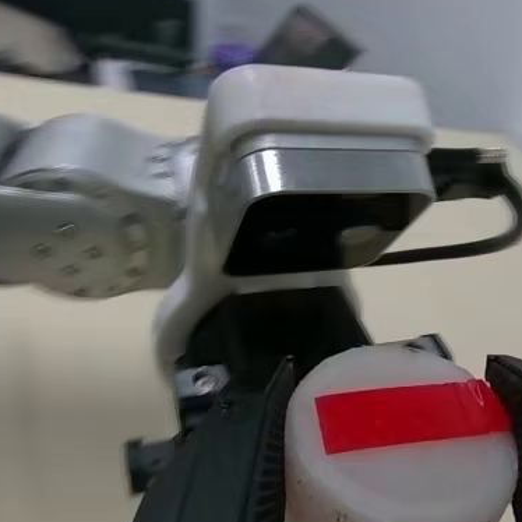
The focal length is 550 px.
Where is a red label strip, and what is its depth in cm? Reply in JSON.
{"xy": [395, 416], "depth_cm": 8.9}
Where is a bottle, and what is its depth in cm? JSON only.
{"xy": [402, 465], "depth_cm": 8.3}
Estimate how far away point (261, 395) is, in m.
0.083
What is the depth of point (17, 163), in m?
0.190
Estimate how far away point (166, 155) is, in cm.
21.2
